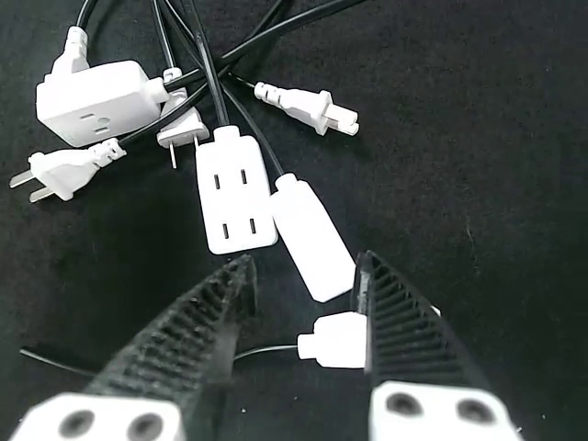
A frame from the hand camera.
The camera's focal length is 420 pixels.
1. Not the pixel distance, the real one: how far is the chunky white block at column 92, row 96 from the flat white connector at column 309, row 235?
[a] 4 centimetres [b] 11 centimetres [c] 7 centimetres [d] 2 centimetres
b
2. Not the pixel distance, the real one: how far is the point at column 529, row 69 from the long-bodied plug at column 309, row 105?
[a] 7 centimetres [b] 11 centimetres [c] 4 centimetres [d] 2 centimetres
b
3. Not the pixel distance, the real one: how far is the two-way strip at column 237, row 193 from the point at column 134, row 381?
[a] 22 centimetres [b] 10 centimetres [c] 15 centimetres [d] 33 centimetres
b
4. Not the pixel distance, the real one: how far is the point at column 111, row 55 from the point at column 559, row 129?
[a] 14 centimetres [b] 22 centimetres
b
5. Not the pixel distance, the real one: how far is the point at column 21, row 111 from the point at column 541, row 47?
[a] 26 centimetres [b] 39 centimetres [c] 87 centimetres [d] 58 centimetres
a
